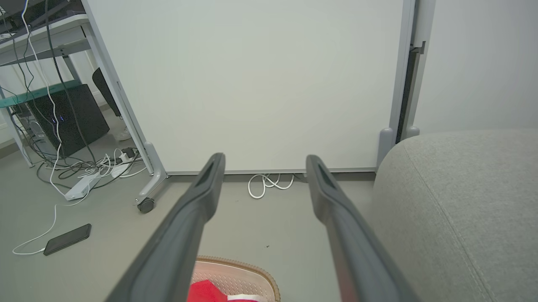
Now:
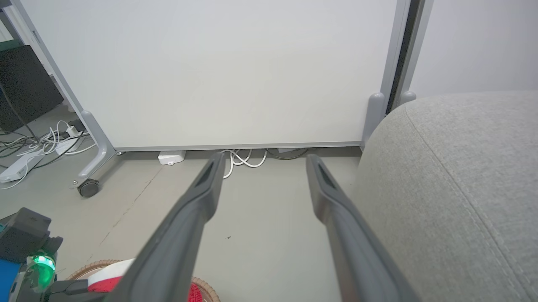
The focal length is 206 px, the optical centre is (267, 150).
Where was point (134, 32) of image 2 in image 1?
[196, 84]
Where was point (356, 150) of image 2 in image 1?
[372, 175]
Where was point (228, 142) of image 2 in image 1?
[260, 167]
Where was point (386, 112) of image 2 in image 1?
[394, 144]
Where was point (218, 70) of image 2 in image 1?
[258, 111]
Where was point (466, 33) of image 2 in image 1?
[456, 81]
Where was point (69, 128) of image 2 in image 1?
[122, 155]
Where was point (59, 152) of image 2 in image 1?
[113, 175]
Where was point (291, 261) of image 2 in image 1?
[320, 266]
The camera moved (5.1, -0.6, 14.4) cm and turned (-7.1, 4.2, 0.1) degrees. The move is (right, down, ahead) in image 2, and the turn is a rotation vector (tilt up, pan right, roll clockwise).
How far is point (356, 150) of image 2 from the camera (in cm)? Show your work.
Match in image 1: (372, 175)
Lens distortion: small
With the camera's turn undone = (372, 175) rotated by (7.1, -4.2, -0.1) degrees = (353, 149)
Parallax in x = 353 - 356 = -3 px, too small to triangulate
Depth ≈ 75.2 cm
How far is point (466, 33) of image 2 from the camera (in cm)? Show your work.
Match in image 1: (456, 81)
Lens distortion: too large to triangulate
Depth ≈ 45.2 cm
